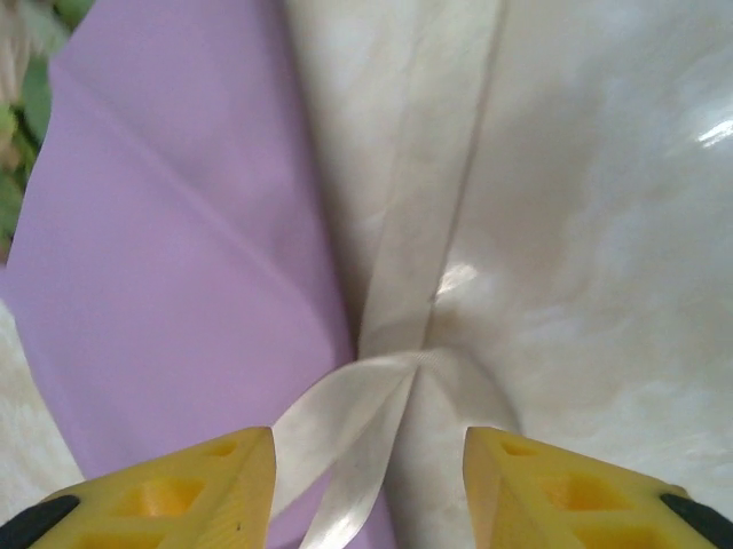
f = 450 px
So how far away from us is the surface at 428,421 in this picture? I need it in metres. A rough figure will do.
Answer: 0.18 metres
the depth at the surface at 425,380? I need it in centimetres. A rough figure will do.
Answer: 18 centimetres
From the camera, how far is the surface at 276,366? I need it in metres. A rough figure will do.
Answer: 0.18 metres
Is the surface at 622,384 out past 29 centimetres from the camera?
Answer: nope
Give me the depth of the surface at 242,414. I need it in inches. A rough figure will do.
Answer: 8 inches
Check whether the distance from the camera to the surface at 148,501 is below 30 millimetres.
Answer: nope
